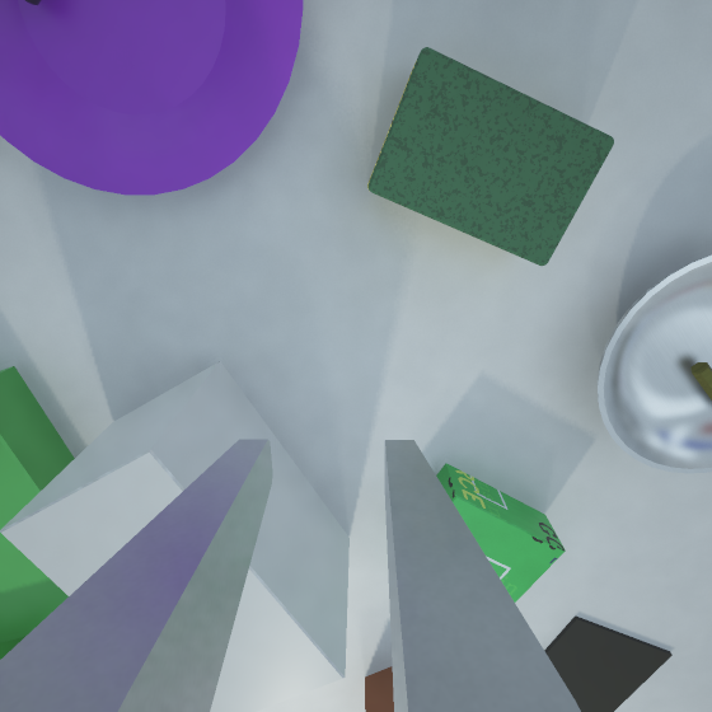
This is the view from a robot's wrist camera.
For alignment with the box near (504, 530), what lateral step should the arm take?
For the box near (504, 530): 8.8 cm right.
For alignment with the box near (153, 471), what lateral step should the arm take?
For the box near (153, 471): 7.3 cm left.
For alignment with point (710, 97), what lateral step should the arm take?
For point (710, 97): 16.6 cm right.
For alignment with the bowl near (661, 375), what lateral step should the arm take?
For the bowl near (661, 375): 17.5 cm right.
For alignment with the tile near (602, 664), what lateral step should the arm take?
For the tile near (602, 664): 18.7 cm right.
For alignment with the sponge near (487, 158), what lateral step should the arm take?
For the sponge near (487, 158): 5.8 cm right.
